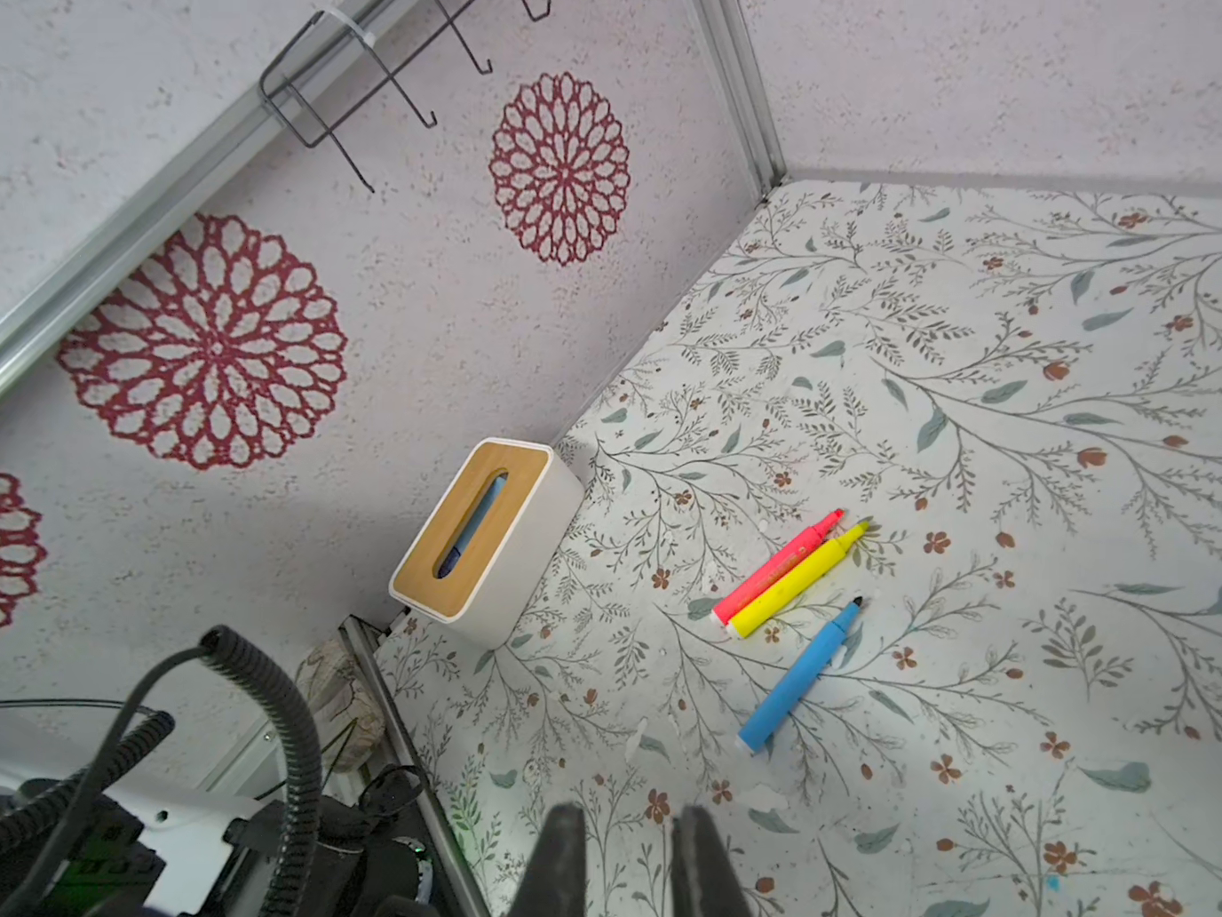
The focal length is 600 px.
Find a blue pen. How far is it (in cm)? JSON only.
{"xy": [794, 684], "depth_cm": 38.4}
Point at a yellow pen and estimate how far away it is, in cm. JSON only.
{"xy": [836, 547], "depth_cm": 42.0}
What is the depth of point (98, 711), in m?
0.57
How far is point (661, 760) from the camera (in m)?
0.41
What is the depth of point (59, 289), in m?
0.42
